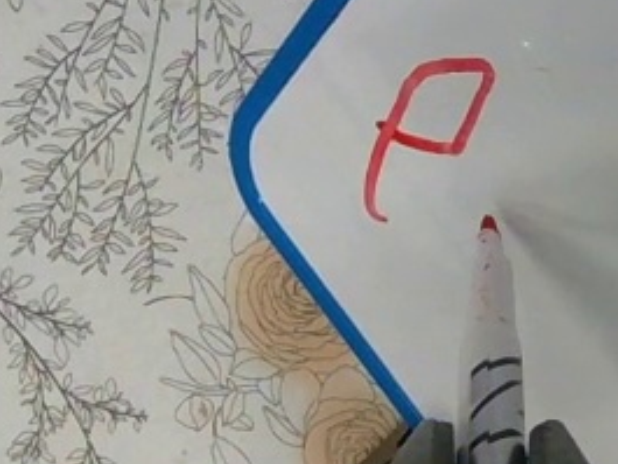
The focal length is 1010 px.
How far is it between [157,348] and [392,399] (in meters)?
0.07

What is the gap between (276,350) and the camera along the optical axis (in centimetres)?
26.5

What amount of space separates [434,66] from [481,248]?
0.04 m

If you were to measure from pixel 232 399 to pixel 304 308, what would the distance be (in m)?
0.03

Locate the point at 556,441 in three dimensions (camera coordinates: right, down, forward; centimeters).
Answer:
(3.2, 2.7, 12.7)

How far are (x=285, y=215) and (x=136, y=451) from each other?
7.6cm

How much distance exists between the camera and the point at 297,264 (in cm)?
24.4

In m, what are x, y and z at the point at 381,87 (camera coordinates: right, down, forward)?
(0.015, -0.028, 0.203)

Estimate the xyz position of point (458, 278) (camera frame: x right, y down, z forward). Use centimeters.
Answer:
(3.2, 1.0, 21.1)

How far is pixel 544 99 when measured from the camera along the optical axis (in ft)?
0.58

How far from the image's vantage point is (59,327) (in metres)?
0.27

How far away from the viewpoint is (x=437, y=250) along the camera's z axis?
211mm

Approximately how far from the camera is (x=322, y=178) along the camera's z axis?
22.5cm

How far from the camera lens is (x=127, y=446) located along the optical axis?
0.27m

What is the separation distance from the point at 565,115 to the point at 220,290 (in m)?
0.12

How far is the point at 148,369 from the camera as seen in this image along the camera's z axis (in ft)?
0.88

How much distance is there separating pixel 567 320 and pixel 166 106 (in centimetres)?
12.7

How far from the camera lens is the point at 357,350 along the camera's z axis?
0.794ft
